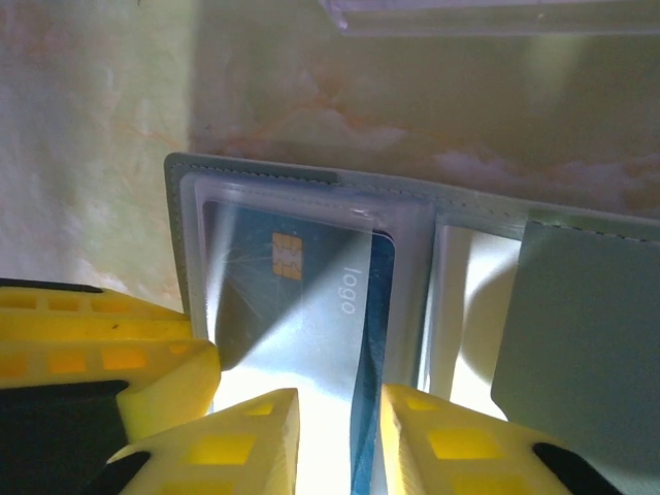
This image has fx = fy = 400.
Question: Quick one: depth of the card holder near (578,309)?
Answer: about 2.9 inches

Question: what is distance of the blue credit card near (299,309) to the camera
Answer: about 4.0 inches

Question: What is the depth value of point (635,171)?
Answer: about 2.7 inches

